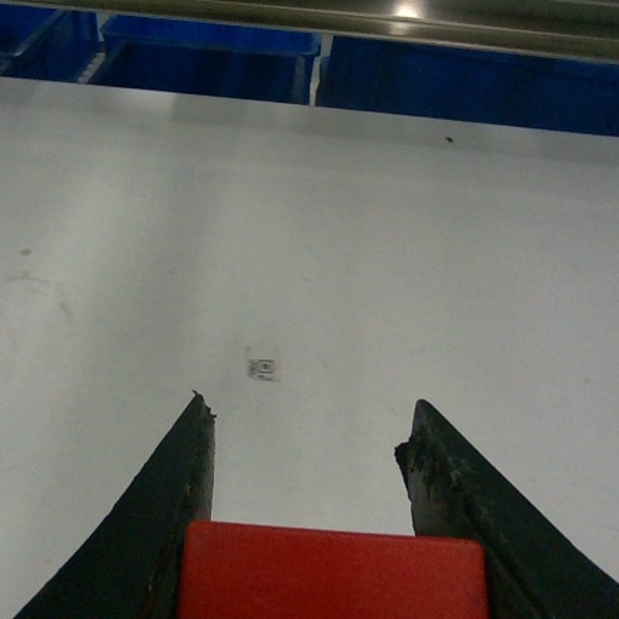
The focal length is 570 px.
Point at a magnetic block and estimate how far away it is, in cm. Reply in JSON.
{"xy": [331, 576], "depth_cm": 6.2}
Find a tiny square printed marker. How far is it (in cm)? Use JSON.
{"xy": [263, 364], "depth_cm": 30.5}
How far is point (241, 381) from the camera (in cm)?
29.8
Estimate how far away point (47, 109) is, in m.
0.43
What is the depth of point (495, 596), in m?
0.07
